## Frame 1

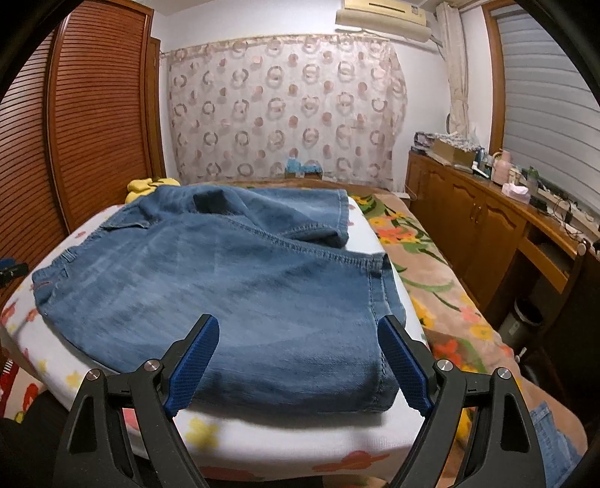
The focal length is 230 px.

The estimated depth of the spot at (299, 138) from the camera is 1.93 m.
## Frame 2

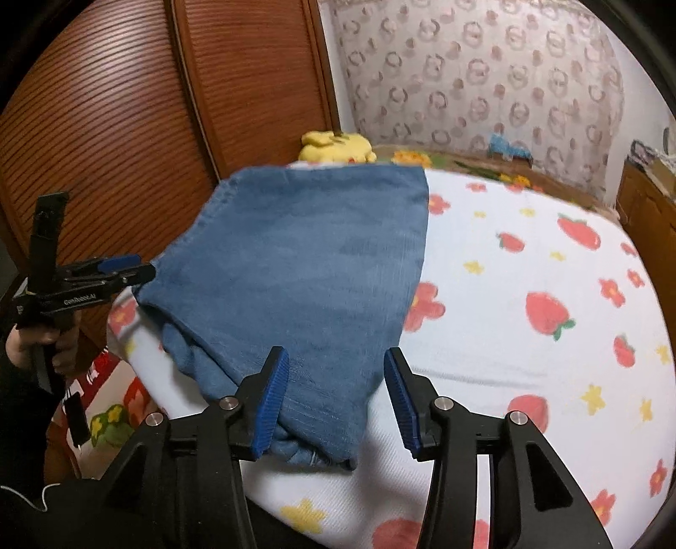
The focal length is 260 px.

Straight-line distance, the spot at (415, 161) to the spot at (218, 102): 0.98 m.
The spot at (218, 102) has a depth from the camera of 0.67 m.
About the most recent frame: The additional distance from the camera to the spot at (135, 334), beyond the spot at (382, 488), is 0.10 m.
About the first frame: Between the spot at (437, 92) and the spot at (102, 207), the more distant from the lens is the spot at (437, 92).
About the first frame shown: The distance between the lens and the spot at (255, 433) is 0.14 m.
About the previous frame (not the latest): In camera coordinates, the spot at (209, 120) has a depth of 1.82 m.
